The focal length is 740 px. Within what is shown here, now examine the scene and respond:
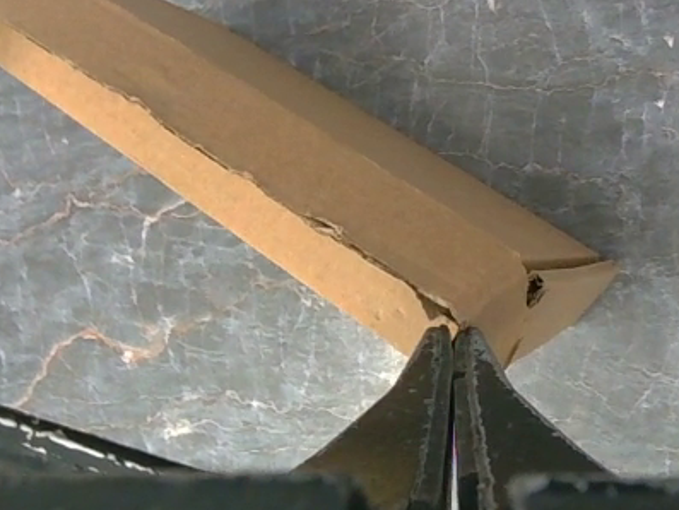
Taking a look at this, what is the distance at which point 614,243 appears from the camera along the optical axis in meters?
0.273

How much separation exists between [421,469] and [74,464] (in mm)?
348

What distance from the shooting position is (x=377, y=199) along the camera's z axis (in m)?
0.173

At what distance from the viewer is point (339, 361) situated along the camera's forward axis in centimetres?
32.5

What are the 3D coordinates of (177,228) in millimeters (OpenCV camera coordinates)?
(-74, -12, 363)

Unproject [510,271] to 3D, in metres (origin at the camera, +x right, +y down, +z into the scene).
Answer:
(0.038, 0.004, 0.159)

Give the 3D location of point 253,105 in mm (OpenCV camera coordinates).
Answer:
(-21, -39, 198)

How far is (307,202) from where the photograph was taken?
0.169m

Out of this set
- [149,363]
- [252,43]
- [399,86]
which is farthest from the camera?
[149,363]

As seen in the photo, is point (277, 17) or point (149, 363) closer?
point (277, 17)

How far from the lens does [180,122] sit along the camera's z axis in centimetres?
18.7

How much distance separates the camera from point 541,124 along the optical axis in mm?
286

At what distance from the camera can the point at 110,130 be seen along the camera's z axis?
0.652ft

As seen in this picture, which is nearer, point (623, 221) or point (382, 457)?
point (382, 457)

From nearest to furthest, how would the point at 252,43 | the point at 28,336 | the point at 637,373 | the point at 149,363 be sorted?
the point at 637,373 < the point at 252,43 < the point at 149,363 < the point at 28,336

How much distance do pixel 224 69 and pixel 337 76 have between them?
0.121 m

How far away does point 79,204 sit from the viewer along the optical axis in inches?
15.28

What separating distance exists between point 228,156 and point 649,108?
17.1 centimetres

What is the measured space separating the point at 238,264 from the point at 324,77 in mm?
92

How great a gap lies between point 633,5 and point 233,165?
0.182 m

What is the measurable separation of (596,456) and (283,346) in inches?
5.64

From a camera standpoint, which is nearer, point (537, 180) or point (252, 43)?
point (537, 180)

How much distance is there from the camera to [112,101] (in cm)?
19.5
